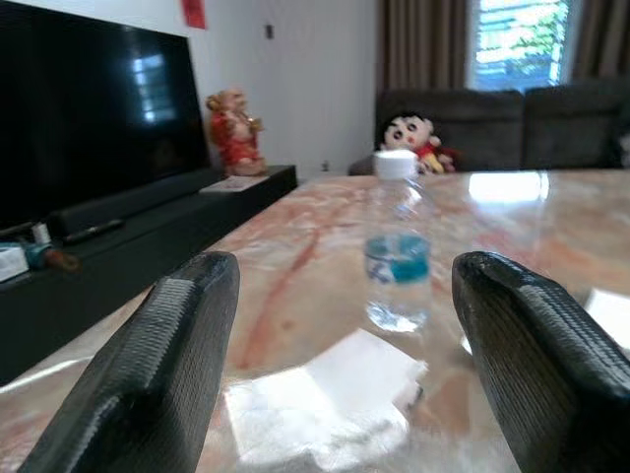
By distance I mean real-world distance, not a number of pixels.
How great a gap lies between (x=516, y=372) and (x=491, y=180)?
0.76m

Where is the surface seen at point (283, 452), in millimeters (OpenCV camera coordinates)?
(-17, 102, 187)

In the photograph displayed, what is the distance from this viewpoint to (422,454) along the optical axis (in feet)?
0.66

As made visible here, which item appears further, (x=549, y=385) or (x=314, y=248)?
(x=314, y=248)

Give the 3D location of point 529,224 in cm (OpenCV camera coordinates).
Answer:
(27.1, -1.5, 51.6)

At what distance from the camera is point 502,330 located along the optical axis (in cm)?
7.5

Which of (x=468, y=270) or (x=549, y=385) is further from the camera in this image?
(x=468, y=270)

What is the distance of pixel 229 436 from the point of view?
223 mm

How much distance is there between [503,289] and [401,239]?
209 mm

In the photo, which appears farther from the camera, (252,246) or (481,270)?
(252,246)

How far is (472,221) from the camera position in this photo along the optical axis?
21.28 inches

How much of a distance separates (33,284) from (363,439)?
96.4 cm

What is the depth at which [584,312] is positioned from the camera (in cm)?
6.6

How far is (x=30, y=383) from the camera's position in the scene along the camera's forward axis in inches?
10.65

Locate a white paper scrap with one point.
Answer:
(335, 394)

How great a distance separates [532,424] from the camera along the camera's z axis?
6.7 centimetres

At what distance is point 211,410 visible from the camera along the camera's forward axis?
0.08 m
